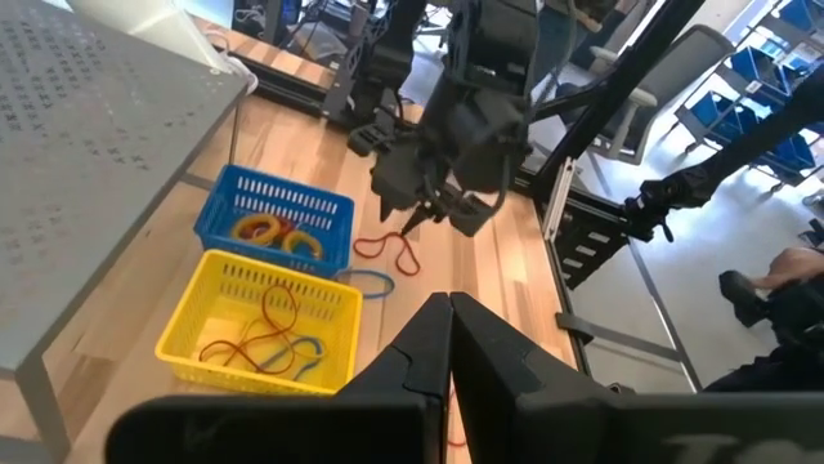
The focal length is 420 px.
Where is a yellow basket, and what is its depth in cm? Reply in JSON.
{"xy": [219, 307], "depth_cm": 40.8}
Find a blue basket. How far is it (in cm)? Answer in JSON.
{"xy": [250, 192], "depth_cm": 48.9}
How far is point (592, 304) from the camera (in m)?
2.143
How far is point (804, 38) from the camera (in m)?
3.713
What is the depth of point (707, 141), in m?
4.076
